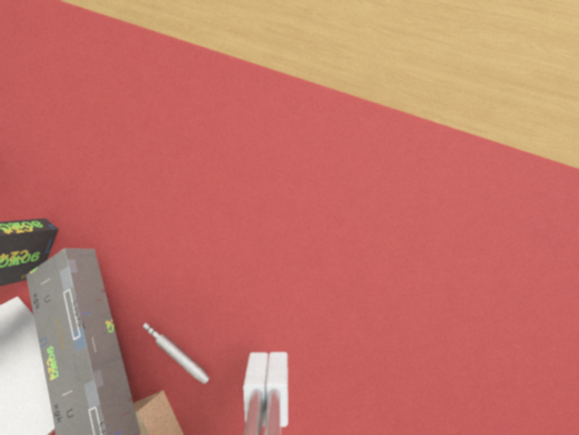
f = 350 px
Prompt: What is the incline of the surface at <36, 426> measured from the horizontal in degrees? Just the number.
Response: 64

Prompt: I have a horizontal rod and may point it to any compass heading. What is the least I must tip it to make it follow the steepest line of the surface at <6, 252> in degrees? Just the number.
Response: 90

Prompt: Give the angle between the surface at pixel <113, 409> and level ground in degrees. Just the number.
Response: 90

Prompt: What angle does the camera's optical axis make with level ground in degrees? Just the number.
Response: 71

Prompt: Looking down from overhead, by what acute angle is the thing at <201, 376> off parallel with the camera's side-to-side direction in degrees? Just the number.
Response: 33

